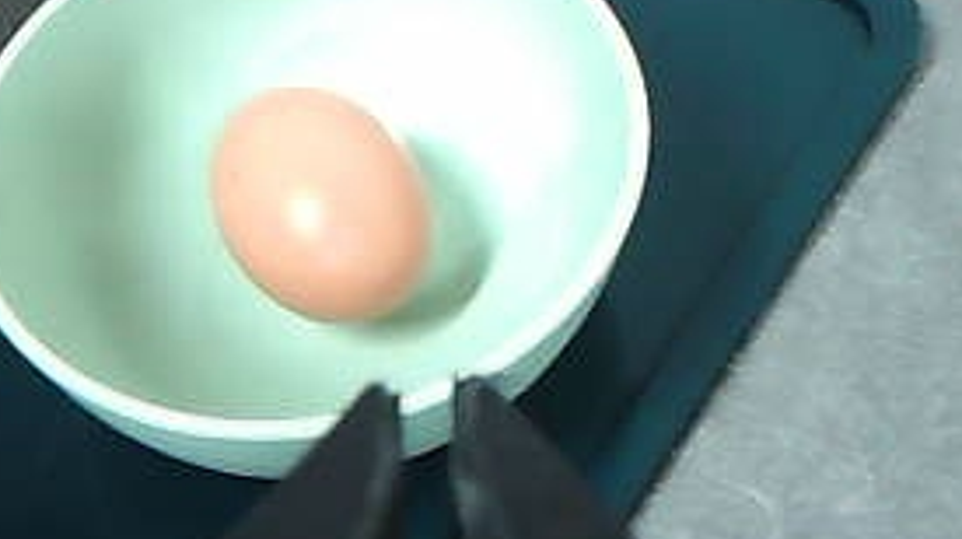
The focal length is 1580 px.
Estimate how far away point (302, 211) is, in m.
0.322
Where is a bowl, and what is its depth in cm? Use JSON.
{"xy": [428, 8], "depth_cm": 35.6}
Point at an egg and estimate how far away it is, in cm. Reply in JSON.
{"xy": [316, 190], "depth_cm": 32.3}
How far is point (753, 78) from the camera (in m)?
0.382
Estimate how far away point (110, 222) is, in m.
0.346
